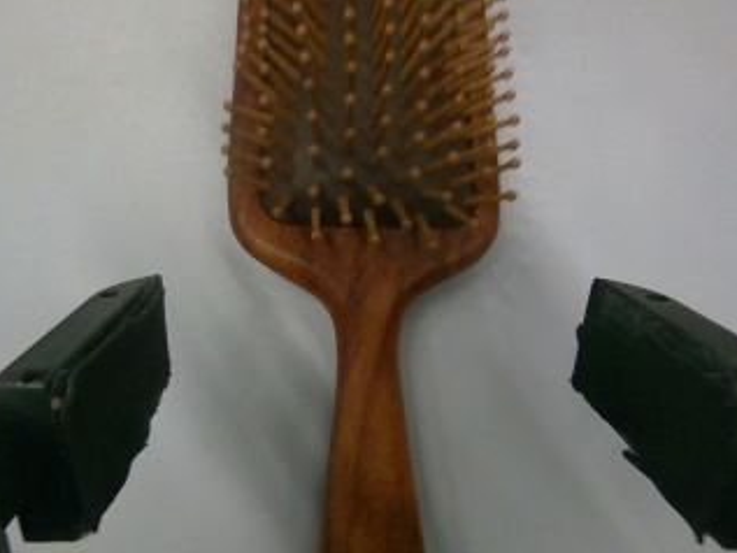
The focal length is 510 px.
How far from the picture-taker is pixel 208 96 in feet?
0.545

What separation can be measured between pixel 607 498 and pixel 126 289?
0.152m

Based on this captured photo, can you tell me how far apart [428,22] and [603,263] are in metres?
0.098

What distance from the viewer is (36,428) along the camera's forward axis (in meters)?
0.058

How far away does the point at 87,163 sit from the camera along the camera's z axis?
15.4 centimetres

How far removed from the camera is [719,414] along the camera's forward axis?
69mm

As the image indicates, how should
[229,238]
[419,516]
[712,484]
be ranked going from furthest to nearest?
[229,238], [419,516], [712,484]

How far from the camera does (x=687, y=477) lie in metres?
0.074

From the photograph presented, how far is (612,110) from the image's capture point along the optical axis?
19.3 cm

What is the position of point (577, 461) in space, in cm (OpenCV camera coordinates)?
(6.3, 5.7, 16.1)

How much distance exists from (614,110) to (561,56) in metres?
0.028

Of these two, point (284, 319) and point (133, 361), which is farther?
point (284, 319)

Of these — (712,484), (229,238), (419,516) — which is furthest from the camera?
(229,238)

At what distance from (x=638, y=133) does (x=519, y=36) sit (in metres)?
0.056

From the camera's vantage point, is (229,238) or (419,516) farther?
(229,238)

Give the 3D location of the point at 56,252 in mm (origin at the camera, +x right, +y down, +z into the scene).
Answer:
(-95, -7, 146)

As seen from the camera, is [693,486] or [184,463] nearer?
[693,486]

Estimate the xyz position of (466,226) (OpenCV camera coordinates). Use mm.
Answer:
(28, -15, 152)

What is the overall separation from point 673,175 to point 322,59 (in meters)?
0.134

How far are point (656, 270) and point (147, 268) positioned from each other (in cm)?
16.8

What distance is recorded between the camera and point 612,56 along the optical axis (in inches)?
7.81

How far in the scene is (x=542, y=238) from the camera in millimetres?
176

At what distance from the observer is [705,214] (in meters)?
0.189
